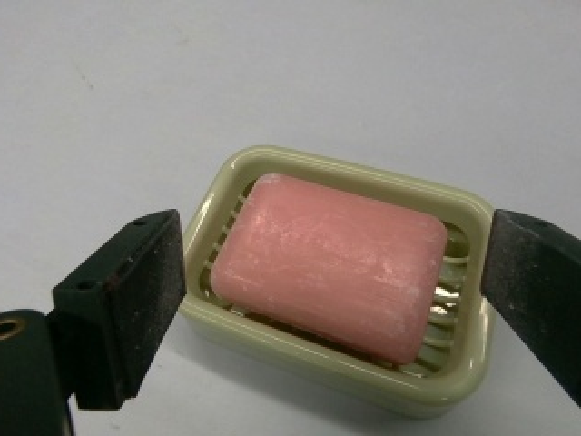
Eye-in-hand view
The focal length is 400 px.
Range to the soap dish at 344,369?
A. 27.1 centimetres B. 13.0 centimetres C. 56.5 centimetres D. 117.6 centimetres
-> B.
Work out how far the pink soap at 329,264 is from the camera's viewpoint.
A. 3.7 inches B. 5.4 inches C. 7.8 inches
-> B.
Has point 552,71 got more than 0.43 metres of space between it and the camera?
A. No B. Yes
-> A.
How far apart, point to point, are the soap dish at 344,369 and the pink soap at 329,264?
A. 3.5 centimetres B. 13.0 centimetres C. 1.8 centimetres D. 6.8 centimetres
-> A.
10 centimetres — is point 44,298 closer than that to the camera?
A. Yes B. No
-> B.
